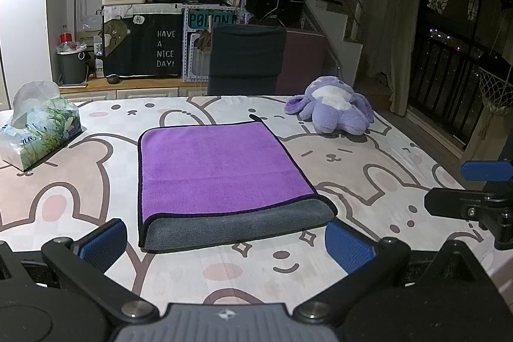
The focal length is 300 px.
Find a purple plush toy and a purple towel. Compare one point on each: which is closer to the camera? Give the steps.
Purple plush toy: at (334, 111), depth ≈ 67.9 cm
Purple towel: at (219, 164), depth ≈ 55.7 cm
Compare the depths: 55.7 < 67.9
Closer to the camera: purple towel
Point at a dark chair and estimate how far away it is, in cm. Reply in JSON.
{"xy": [247, 59], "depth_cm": 141.5}
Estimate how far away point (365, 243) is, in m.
0.104
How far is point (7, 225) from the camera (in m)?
0.367
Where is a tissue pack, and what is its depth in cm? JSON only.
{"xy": [40, 135], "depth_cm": 48.7}
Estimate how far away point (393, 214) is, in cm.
47.4
